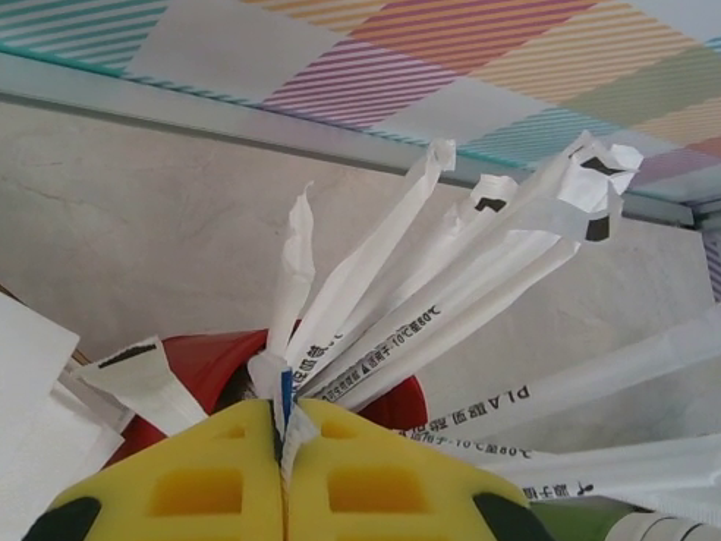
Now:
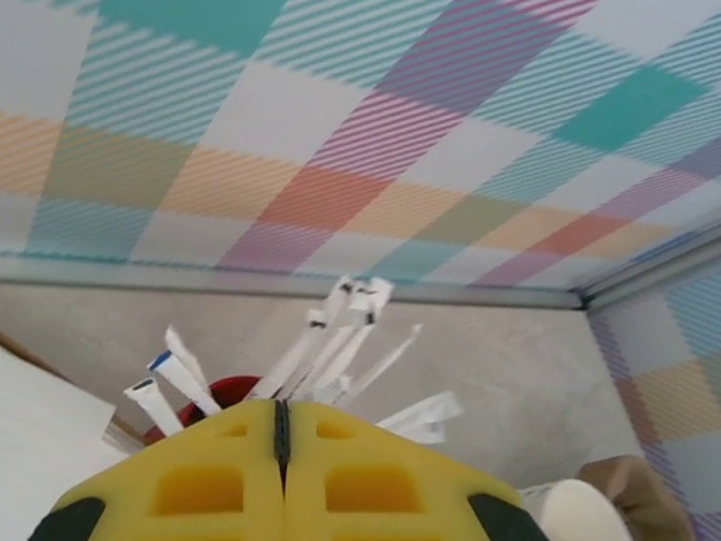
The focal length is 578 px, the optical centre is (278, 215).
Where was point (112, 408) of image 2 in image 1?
[74, 338]
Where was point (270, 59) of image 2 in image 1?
out of view
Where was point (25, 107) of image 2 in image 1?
out of view
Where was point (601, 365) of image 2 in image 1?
[710, 302]
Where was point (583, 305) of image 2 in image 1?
[695, 224]
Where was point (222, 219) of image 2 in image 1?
[292, 20]
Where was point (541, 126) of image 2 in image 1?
out of view
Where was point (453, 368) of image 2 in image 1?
[554, 291]
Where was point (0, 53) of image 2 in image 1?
out of view
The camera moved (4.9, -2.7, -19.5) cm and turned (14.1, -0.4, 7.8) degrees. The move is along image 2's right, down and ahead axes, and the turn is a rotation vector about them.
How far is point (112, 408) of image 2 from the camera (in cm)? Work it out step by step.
Same point in image 1: (74, 338)
Lens distortion: small
Corrected for the turn = (74, 338) rotated by (-14.1, 0.4, -7.8) degrees = (90, 528)
Shift in y = 528 - 408 = 120 px
Pixels from centre = 528 - 215 = 313 px
Depth = (focal length * move down - pixels from centre * move ahead) / shift = (578 * (-2.7) - 313 * (-19.5)) / 120 = (-1560.6 - (-6103.5)) / 120 = 4542.9 / 120 = 37.9 cm
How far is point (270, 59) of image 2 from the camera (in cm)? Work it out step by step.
Same point in image 1: out of view, so can't triangulate
Depth: about 33.6 cm
